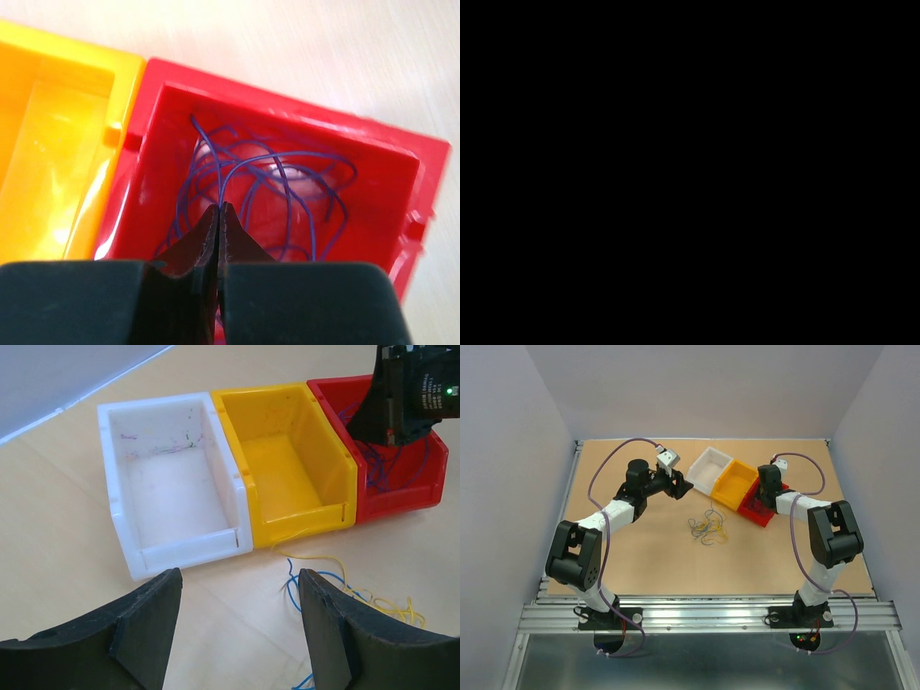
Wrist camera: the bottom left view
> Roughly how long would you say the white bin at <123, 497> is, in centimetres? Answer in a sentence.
Along its longest axis, the white bin at <123, 497> measures 19 centimetres.
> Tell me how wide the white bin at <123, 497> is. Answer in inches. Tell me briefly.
The white bin at <123, 497> measures 5 inches across.
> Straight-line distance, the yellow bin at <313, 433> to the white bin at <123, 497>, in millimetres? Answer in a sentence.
Between the yellow bin at <313, 433> and the white bin at <123, 497>, the distance is 225 millimetres.
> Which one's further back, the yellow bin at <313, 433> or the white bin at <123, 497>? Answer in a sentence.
Of the yellow bin at <313, 433> and the white bin at <123, 497>, the camera is farther from the yellow bin.
